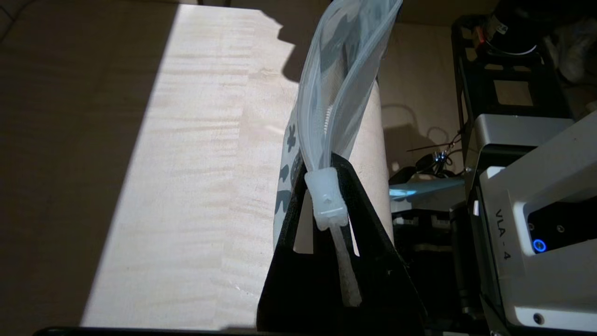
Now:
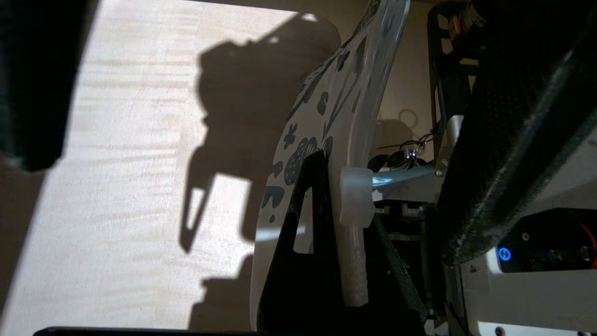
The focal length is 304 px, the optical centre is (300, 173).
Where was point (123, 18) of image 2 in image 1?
[195, 23]
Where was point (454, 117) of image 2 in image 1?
[481, 116]
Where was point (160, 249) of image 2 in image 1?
[227, 198]
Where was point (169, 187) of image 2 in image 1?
[233, 151]
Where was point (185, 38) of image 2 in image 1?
[245, 37]
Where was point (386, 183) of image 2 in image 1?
[414, 194]
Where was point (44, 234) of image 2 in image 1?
[135, 183]
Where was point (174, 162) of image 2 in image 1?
[238, 131]
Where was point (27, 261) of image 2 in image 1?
[124, 203]
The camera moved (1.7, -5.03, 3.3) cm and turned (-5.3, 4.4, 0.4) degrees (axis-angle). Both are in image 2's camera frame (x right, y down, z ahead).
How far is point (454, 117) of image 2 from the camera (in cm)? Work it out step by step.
Match in image 1: (481, 116)
Lens distortion: small
Without the rotation = (481, 116) rotated by (5.3, -4.4, -0.4) degrees = (454, 88)
Shift in y = 88 - 117 = -29 px
Pixels from centre = 88 - 173 = -85 px
Depth = (focal length × move down - pixels from centre × move ahead) / shift = (304 × (-5.03) - (-85) × 3.3) / (-29) = (-1529.12 - (-280.5)) / (-29) = -1248.62 / (-29) = 43.1 cm
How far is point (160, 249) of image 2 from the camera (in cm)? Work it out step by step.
Match in image 1: (227, 198)
Lens distortion: small
Without the rotation = (227, 198) rotated by (5.3, -4.4, -0.4) degrees = (202, 171)
Shift in y = 171 - 249 = -78 px
Pixels from centre = 171 - 173 = -2 px
Depth = (focal length × move down - pixels from centre × move ahead) / shift = (304 × (-5.03) - (-2) × 3.3) / (-78) = (-1529.12 - (-6.6)) / (-78) = -1522.52 / (-78) = 19.5 cm
